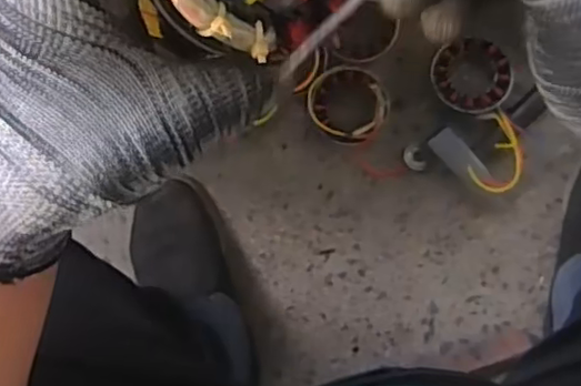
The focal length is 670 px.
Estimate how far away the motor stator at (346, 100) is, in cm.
76.3
